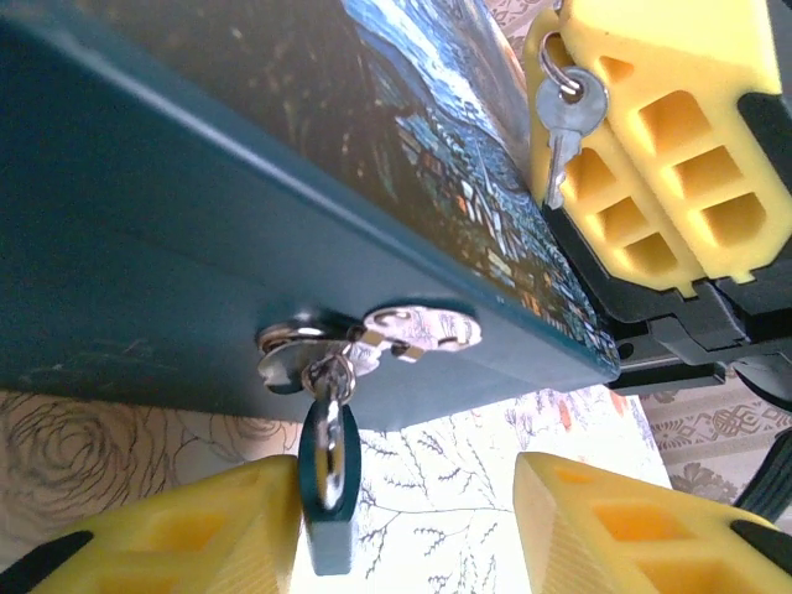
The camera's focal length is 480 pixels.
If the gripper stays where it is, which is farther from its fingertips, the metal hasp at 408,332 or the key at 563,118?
key
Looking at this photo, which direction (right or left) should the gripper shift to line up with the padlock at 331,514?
left
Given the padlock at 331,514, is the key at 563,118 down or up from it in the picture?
up
